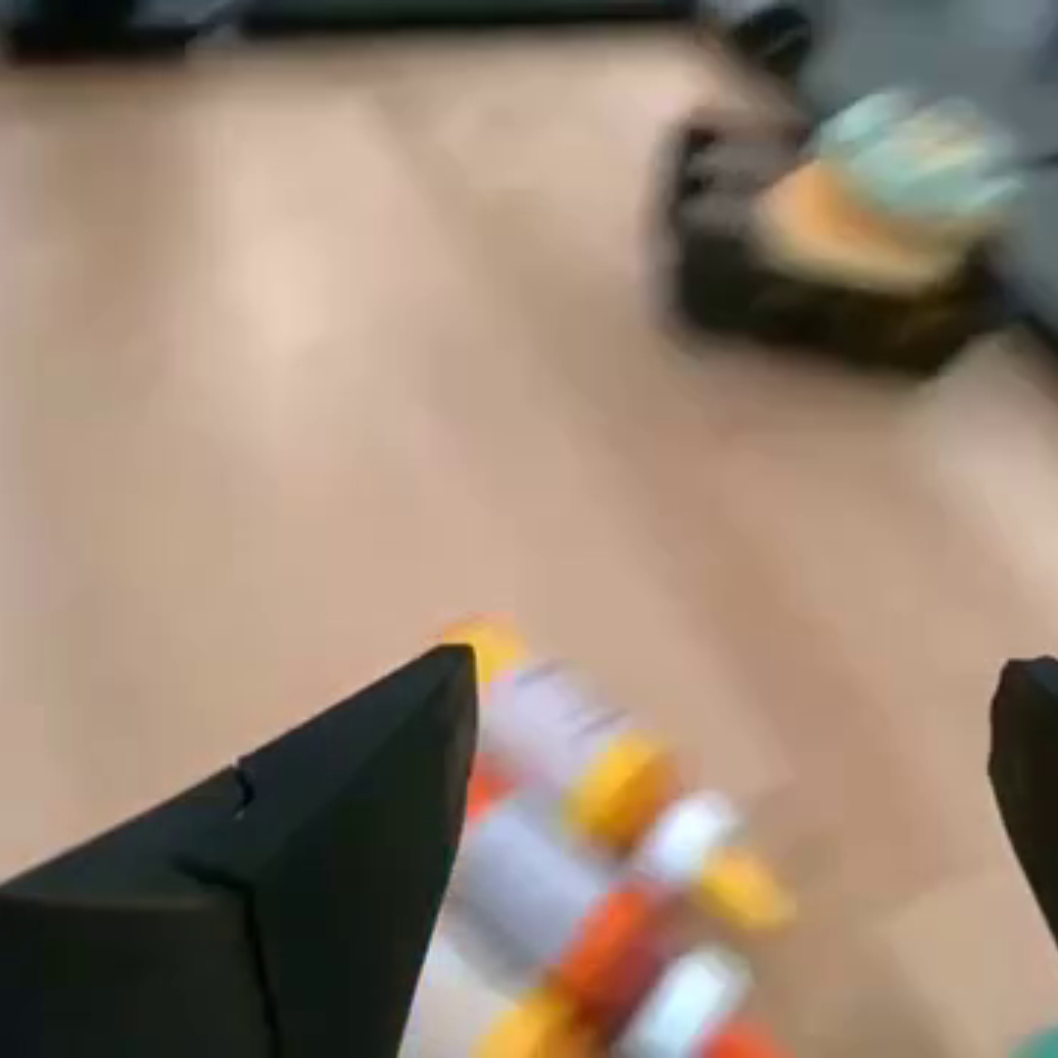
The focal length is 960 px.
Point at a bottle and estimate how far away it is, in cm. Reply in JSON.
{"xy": [553, 733], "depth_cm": 26.0}
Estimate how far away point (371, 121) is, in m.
0.494
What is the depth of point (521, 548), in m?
0.338
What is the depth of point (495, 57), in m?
0.565
